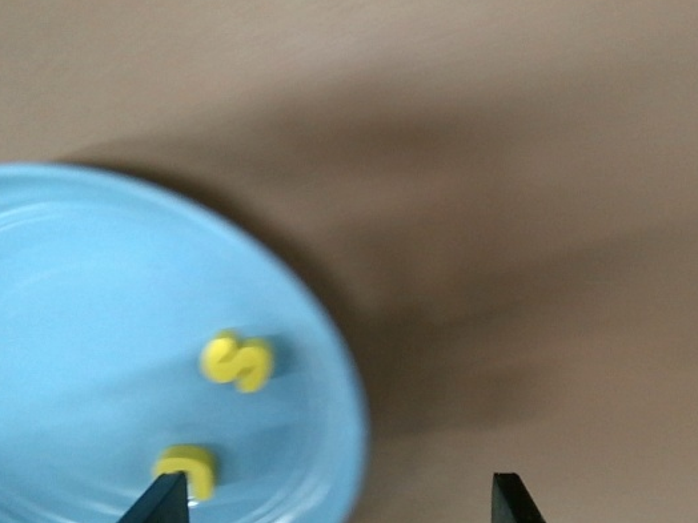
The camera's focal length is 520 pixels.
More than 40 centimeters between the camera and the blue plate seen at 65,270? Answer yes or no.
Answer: no
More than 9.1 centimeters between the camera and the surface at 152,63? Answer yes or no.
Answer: yes
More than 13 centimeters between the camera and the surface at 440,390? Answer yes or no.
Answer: yes
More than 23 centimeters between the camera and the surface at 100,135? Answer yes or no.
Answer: no
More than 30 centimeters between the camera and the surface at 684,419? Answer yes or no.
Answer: no
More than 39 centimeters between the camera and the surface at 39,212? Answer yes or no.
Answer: no
